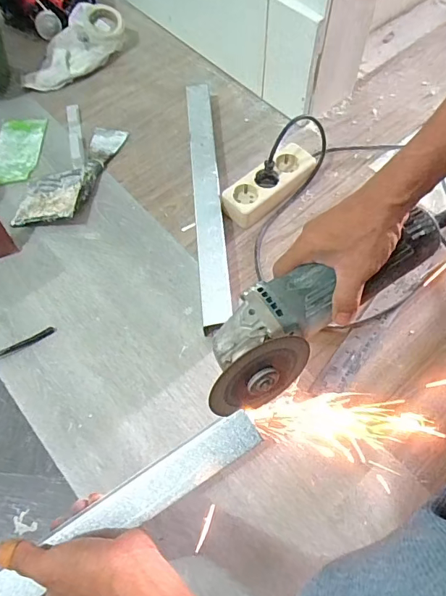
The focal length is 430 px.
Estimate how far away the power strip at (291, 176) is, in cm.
66.4
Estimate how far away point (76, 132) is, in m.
0.727
